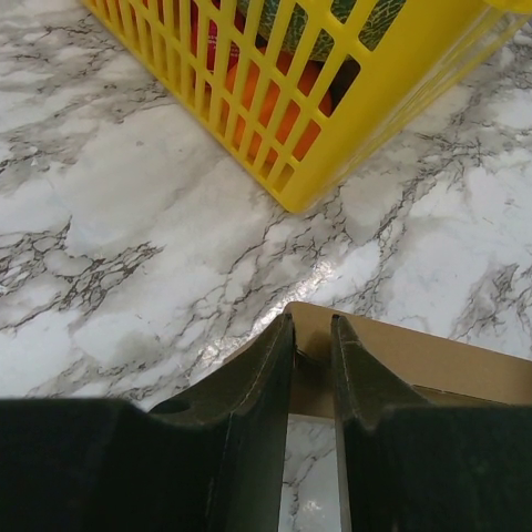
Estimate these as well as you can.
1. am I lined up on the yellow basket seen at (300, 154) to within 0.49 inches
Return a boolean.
False
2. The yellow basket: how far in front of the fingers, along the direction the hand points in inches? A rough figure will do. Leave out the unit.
6
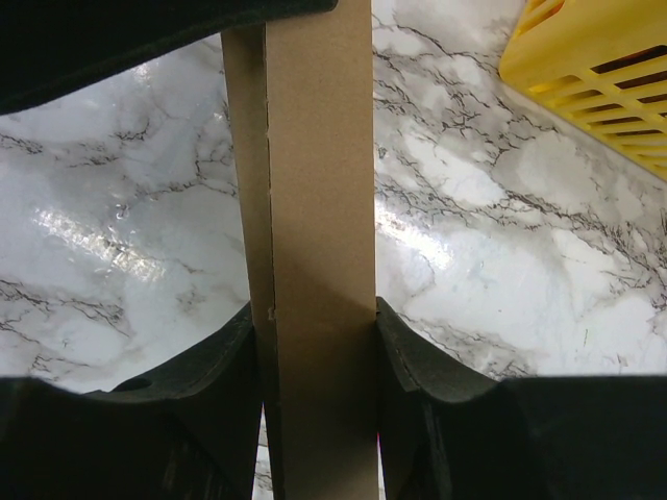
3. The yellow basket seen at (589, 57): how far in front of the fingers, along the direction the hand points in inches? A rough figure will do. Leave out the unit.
4
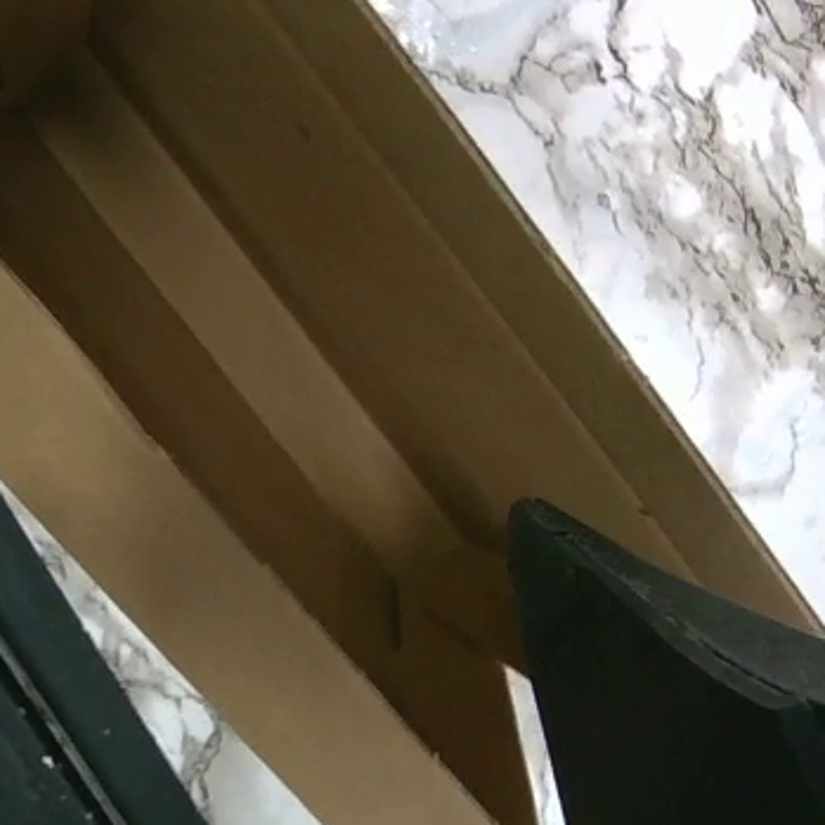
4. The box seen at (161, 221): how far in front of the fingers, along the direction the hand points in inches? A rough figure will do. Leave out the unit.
5
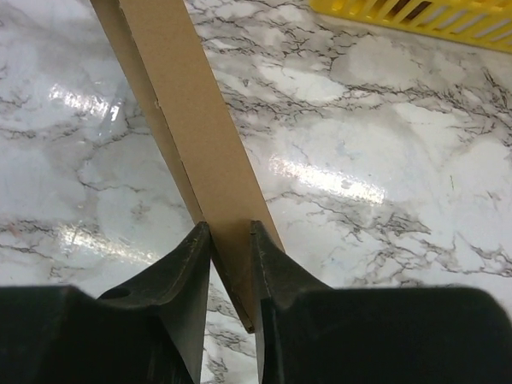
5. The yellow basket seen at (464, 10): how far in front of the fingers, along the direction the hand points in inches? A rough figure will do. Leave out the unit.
7
